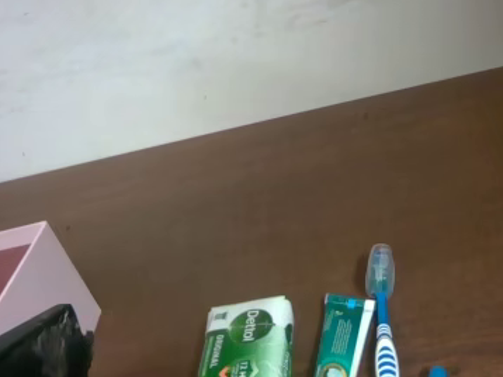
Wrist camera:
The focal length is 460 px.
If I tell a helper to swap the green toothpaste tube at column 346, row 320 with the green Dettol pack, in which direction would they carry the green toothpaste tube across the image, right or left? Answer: left
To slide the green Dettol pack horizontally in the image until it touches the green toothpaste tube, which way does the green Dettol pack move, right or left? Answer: right
